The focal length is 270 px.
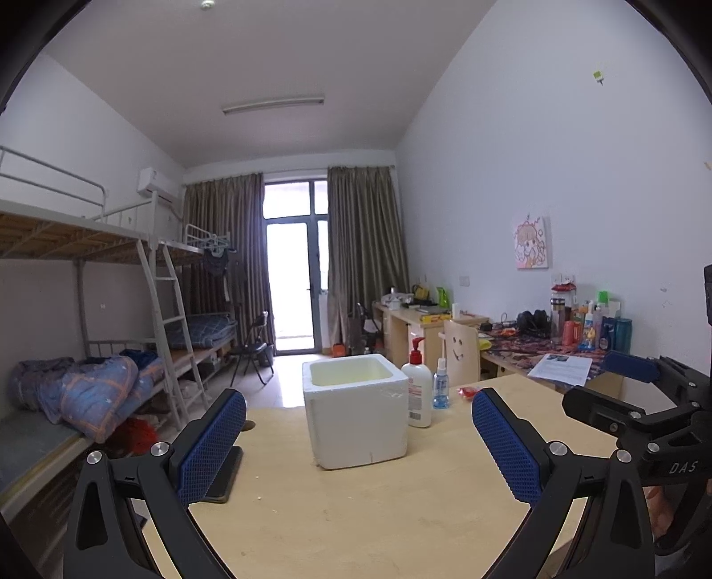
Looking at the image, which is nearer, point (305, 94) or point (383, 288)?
point (305, 94)

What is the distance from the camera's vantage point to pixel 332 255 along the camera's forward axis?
3.763 m

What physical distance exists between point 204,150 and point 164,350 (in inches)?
122.28

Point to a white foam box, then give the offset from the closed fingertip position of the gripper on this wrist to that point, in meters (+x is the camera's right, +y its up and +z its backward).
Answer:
[356,416], offset (-0.003, -0.136, -0.289)

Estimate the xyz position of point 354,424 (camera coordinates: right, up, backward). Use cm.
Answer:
(-0.6, -18.5, -42.1)

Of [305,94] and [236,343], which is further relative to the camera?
[236,343]

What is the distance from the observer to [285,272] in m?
3.888

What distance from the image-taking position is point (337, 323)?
150.30 inches

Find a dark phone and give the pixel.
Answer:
(222,477)

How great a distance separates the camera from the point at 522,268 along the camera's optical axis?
1.500m

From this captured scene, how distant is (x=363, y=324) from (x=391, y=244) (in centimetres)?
126.5

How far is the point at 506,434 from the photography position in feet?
0.255

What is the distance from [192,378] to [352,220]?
9.433 feet

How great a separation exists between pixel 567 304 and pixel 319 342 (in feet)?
11.079

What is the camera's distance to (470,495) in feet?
1.058

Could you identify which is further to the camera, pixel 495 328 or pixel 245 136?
pixel 245 136

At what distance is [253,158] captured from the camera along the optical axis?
11.492 feet

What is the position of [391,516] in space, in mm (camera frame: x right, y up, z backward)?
(46, -290, -305)

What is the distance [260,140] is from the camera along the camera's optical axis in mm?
3062

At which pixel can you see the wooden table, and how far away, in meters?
(356, 512), 0.318 meters
